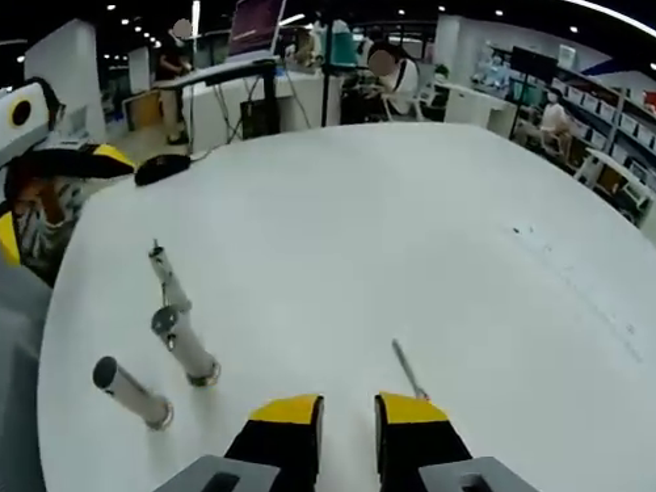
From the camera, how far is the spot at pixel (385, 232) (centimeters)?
The spot at pixel (385, 232) sits about 30.0 centimeters away.
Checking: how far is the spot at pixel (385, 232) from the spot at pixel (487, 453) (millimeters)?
My estimate is 236 millimeters.
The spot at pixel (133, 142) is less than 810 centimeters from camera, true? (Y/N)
Y
